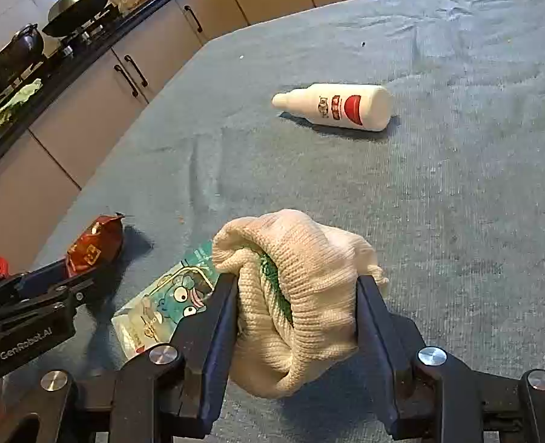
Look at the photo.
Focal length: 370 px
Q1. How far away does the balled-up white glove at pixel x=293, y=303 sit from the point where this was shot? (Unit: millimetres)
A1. Maybe 103 millimetres.

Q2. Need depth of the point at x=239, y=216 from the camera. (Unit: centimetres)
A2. The point at x=239, y=216 sits about 23.7 centimetres away.

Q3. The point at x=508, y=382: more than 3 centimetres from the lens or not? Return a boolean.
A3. true

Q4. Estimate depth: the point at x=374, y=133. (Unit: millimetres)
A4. About 232 millimetres from the camera.

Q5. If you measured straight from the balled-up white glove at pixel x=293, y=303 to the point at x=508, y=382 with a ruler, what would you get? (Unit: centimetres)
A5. Around 6.2 centimetres.

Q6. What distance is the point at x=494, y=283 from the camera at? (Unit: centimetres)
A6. Close to 13.7 centimetres.

